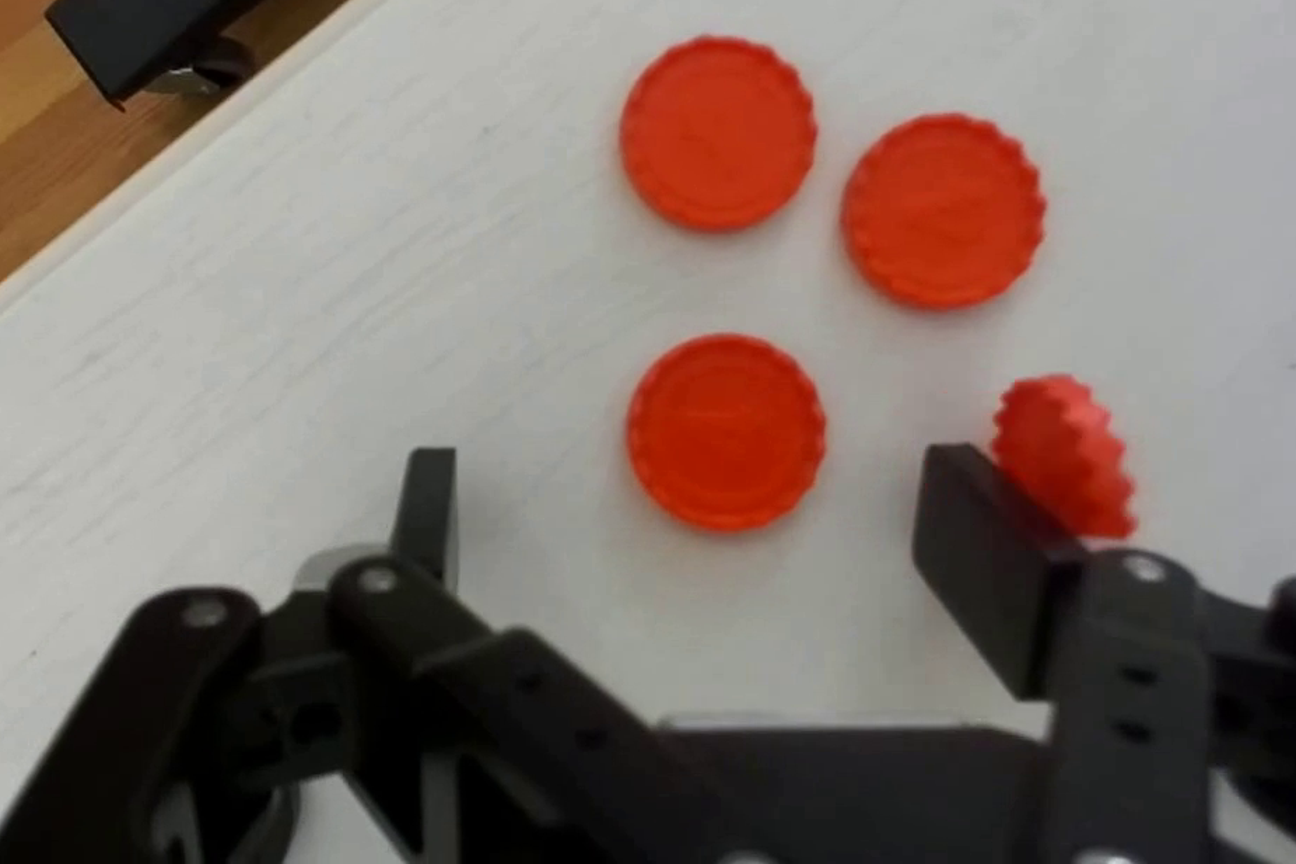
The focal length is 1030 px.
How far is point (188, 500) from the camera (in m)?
0.168
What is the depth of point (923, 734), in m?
0.095
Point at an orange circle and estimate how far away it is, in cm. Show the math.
Location: (944, 207)
Edges: (843, 212), (1044, 212)
Apparent span = 1044 - 843 = 201 px
True span ~ 3.2 cm
Distance from the camera = focal length * true span / apparent span = 1030 * 3.2 / 201 = 16.4 cm
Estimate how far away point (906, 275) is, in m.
0.165
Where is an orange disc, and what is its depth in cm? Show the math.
Location: (727, 410)
Edges: (627, 433), (823, 433)
Apparent span = 823 - 627 = 196 px
True span ~ 3.1 cm
Distance from the camera = focal length * true span / apparent span = 1030 * 3.1 / 196 = 16.3 cm
